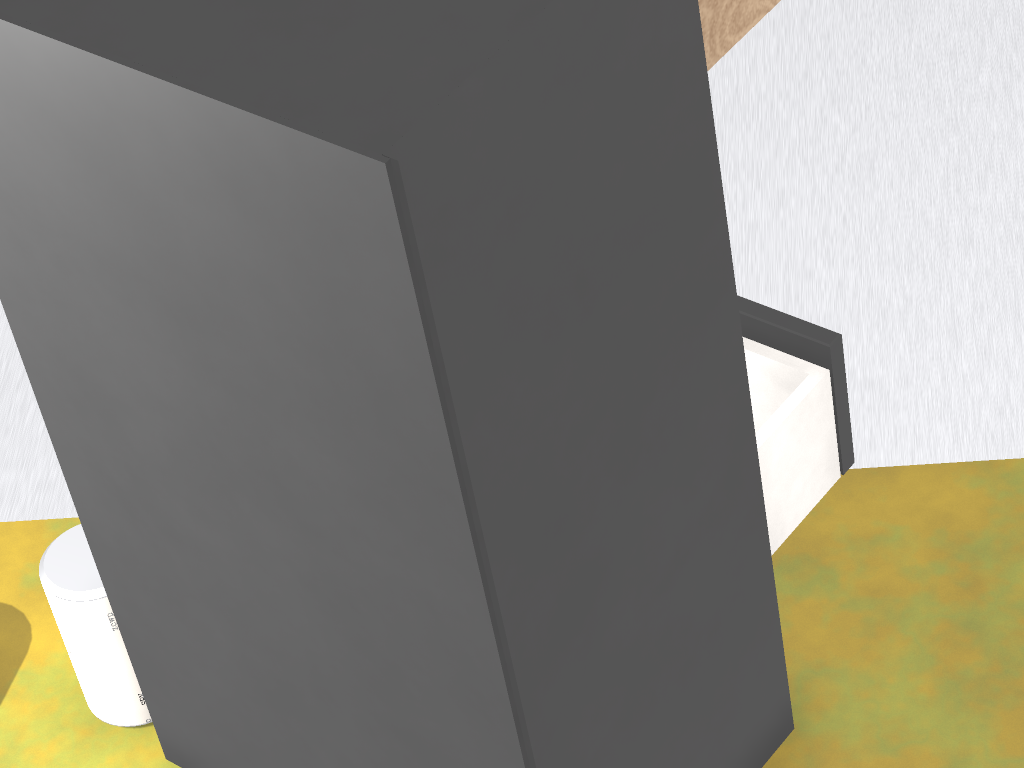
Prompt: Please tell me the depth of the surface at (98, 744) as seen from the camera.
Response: Roughly 1.8 meters

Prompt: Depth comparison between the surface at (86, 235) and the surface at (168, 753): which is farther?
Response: The surface at (168, 753)

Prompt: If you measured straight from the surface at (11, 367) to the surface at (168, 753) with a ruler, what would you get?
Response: Roughly 1.5 meters

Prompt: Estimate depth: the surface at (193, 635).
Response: Roughly 1.6 meters

